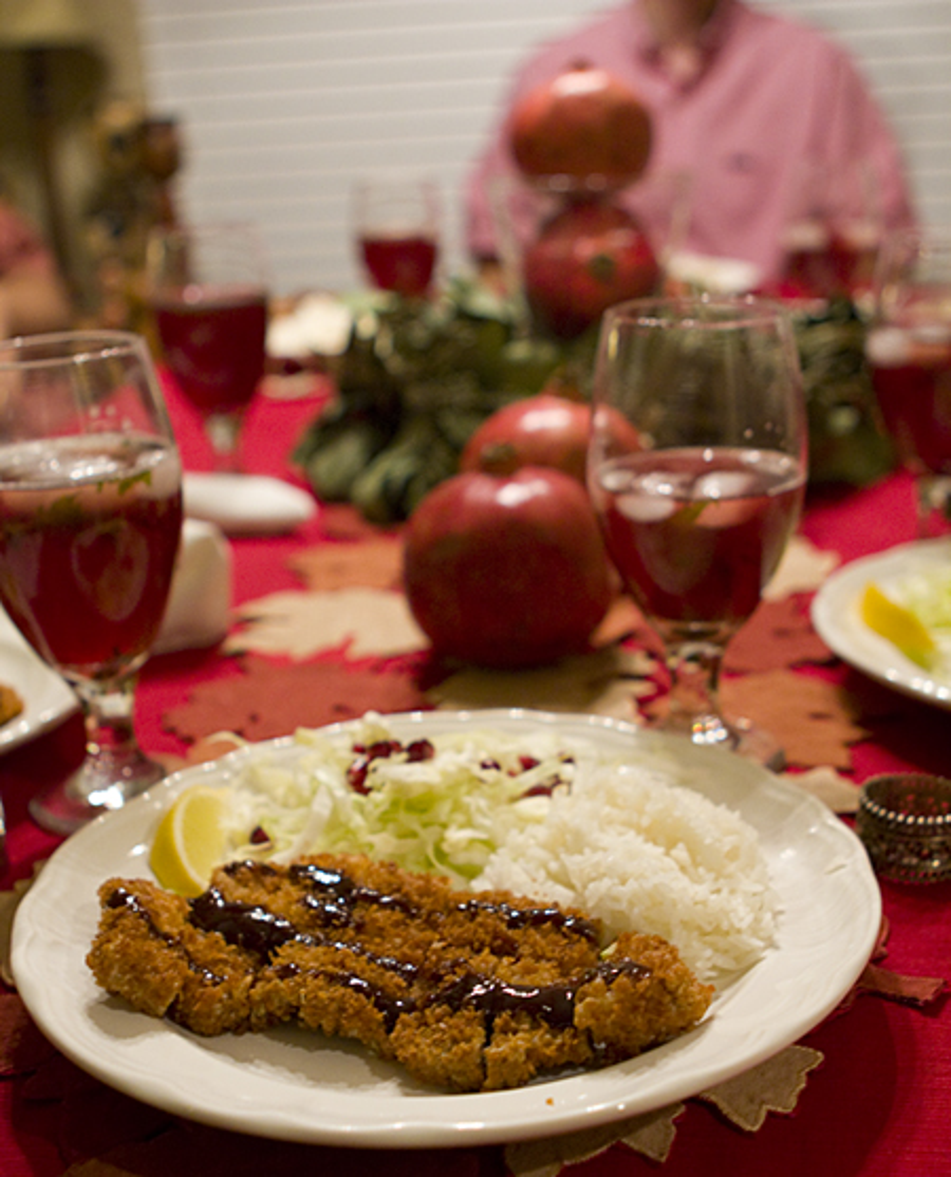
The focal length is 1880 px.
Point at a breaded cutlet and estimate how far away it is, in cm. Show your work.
Location: (396, 970)
Opposite edges: (100, 932), (704, 1009)
Size in the image = √((704 - 100)² + (1009 - 932)²) = 609 px
Real size ≈ 18.6 cm
Distance from the camera = focal length · real size / size in the image = 1880 · 18.6 / 609 = 57.4 cm
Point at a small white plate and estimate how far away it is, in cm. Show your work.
Location: (381, 1091)
Opposite edges: (39, 1021), (875, 926)
Size in the image = √((875 - 39)² + (1021 - 926)²) = 841 px
Real size ≈ 25.3 cm
Distance from the camera = focal length · real size / size in the image = 1880 · 25.3 / 841 = 56.6 cm
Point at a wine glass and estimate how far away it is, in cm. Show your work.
Location: (698, 480)
Opposite edges: (694, 299), (706, 742)
Size in the image = √((706 - 694)² + (742 - 299)²) = 443 px
Real size ≈ 18.0 cm
Distance from the camera = focal length · real size / size in the image = 1880 · 18.0 / 443 = 76.4 cm
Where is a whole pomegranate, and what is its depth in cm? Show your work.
Location: (506, 569)
Opposite edges: (404, 542), (609, 594)
Size in the image = √((609 - 404)² + (594 - 542)²) = 211 px
Real size ≈ 9.5 cm
Distance from the camera = focal length · real size / size in the image = 1880 · 9.5 / 211 = 84.6 cm
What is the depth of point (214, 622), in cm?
90.9
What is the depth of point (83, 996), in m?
0.584
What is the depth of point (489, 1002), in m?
0.559
